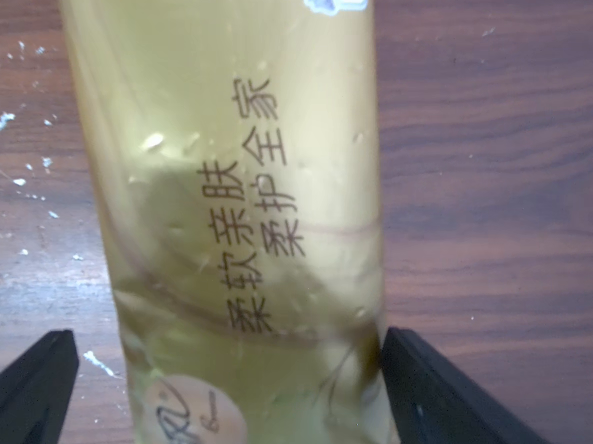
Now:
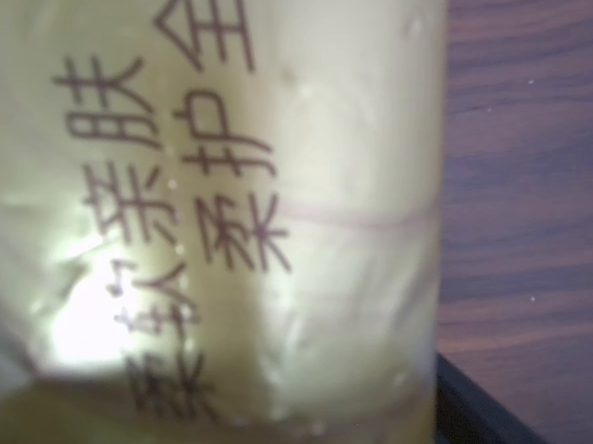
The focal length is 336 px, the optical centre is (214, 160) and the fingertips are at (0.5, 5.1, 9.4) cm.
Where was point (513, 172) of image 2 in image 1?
[457, 220]
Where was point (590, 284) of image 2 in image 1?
[515, 310]
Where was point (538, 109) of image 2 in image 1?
[475, 176]
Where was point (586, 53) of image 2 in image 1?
[510, 139]
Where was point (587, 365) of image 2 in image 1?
[514, 375]
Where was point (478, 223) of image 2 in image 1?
[431, 256]
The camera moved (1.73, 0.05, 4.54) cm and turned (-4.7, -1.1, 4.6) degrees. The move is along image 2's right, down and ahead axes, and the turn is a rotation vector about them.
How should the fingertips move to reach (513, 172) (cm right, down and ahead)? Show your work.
Same point in image 1: (457, 220)
Lens distortion: small
Corrected for the turn = (457, 220) rotated by (4.7, 1.1, -4.6) degrees = (468, 173)
Parallax in x = 468 - 513 = -45 px
Pixels from centre = 468 - 214 = 254 px
Depth = (focal length · move right - pixels from centre · move ahead) / parallax = (336 · 1.73 - 254 · 4.54) / (-45) = (581.28 - 1153.16) / (-45) = -571.88 / (-45) = 12.7 cm
Right of the camera = (x - centre x) · depth / focal length = (513 - 214) · 12.7 / 336 = 11.3 cm
Down from the camera = (y - centre y) · depth / focal length = (172 - 160) · 12.7 / 336 = 0.5 cm
Offset = (right, down, depth) - fingertips = (11.3, 0.5, 12.7) - (0.5, 5.1, 9.4) = (10.8, -4.6, 3.3) cm
Between the fingers? no
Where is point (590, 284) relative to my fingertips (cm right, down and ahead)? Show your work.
Same point in image 1: (515, 310)
Lens distortion: small
Corrected for the turn = (515, 310) rotated by (4.7, 1.1, -4.6) degrees = (528, 256)
Parallax in x = 528 - 590 = -62 px
Pixels from centre = 528 - 214 = 314 px
Depth = (focal length · move right - pixels from centre · move ahead) / parallax = (336 · 1.73 - 314 · 4.54) / (-62) = (581.28 - 1425.56) / (-62) = -844.28 / (-62) = 13.6 cm
Right of the camera ≈ 15.3 cm
Down from the camera ≈ 4.8 cm
Offset = (right, down, depth) - fingertips = (15.3, 4.8, 13.6) - (0.5, 5.1, 9.4) = (14.8, -0.3, 4.2) cm
Between the fingers? no
